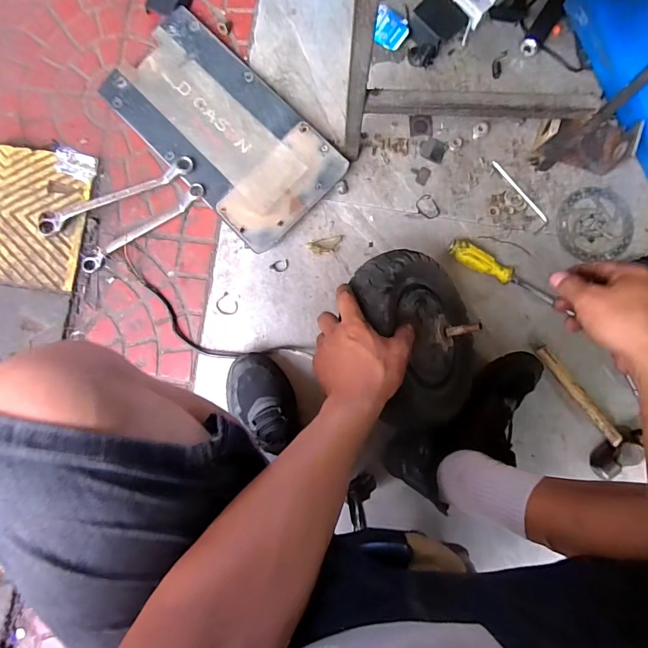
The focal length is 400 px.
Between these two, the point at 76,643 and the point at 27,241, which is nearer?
the point at 76,643

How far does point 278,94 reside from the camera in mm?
705

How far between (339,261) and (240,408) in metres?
0.301

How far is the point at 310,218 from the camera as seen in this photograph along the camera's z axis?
2.320ft

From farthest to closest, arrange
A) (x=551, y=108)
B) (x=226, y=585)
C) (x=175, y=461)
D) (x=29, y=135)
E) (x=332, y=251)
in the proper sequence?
1. (x=29, y=135)
2. (x=332, y=251)
3. (x=551, y=108)
4. (x=175, y=461)
5. (x=226, y=585)

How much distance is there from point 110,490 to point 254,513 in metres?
0.097

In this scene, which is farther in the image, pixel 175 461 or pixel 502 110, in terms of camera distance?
pixel 502 110

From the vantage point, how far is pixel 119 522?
0.821 feet

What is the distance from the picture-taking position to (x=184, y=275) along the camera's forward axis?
70.6 centimetres

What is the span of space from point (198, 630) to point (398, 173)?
690 millimetres

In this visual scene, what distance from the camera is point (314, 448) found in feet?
1.160

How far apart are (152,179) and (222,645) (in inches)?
28.02

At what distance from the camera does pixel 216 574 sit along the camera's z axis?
0.829 ft

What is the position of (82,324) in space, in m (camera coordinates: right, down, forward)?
(-0.437, 0.002, 0.724)

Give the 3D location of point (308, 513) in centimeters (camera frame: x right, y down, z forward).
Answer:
(-1.2, 14.7, 31.0)

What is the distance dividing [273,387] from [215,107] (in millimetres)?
501

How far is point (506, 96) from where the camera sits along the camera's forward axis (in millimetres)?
547

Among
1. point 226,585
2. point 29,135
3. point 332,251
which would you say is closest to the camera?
point 226,585

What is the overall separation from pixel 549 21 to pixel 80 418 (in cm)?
95.3

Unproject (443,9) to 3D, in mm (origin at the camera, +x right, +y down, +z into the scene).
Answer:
(211, -556, 709)

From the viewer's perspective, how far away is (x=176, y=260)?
2.326 feet

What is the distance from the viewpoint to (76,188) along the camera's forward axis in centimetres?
73.4

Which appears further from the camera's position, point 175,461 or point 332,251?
point 332,251
